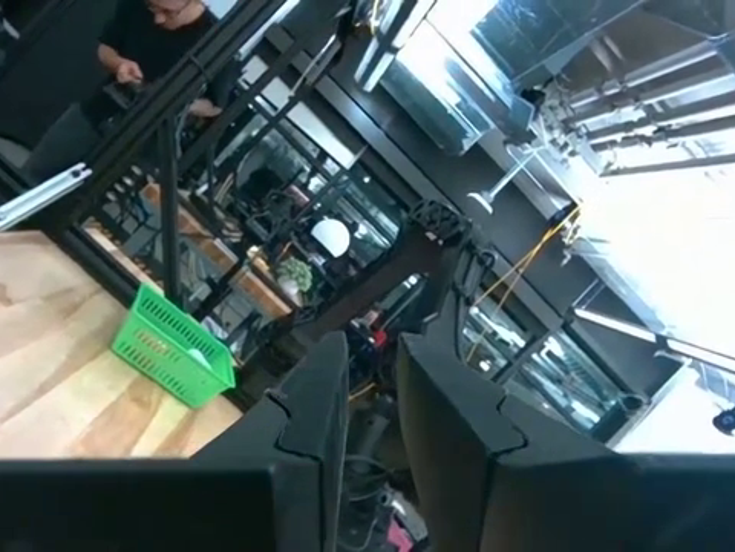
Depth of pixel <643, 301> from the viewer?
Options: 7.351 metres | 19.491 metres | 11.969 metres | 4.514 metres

4.514 metres

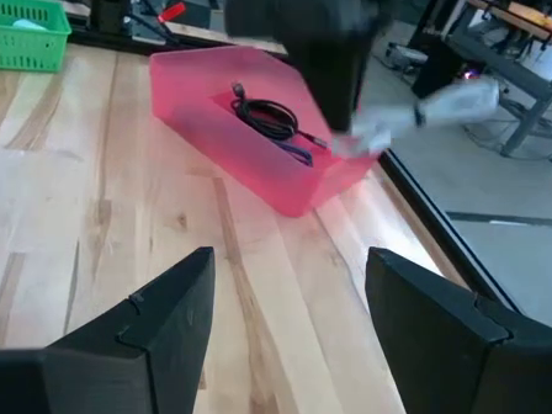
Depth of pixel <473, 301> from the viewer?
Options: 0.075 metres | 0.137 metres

0.075 metres

